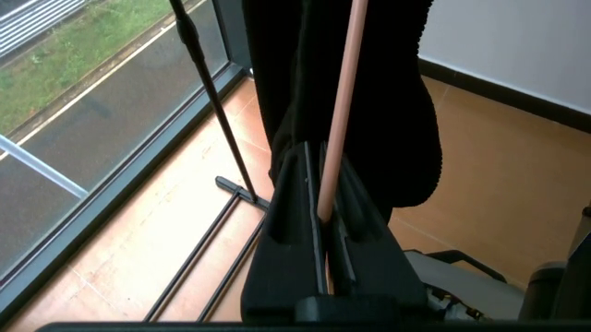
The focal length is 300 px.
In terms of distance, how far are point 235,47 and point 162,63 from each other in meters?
0.402

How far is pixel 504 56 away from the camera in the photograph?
4.374 ft

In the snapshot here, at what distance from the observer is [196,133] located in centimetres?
149.9

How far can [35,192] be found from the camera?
3.516 ft

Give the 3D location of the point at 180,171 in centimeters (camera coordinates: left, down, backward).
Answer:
(51.6, 2.5, -138.6)

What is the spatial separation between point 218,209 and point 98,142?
547mm

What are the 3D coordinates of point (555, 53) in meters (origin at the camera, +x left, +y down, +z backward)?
(-1.069, -0.458, -1.201)

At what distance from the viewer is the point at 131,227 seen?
1258 millimetres

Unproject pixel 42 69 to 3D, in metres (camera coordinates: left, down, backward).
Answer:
(0.764, -0.297, -0.909)

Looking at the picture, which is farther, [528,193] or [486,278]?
[528,193]

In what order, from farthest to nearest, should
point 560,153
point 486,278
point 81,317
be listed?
point 560,153 → point 81,317 → point 486,278

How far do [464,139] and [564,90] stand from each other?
0.440 metres

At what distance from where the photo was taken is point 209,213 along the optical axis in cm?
127.0

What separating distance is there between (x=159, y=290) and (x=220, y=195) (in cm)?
42.9

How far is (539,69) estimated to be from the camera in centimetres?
127.6

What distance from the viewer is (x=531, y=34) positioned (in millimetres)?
1208

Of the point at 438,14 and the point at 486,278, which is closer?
the point at 486,278

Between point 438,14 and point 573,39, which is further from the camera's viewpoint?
point 438,14

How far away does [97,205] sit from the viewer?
1250 millimetres

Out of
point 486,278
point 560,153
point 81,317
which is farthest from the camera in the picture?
point 560,153

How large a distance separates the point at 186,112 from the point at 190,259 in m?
0.714

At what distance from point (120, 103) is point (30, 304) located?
32.80 inches

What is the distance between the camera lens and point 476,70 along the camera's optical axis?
1.457 m
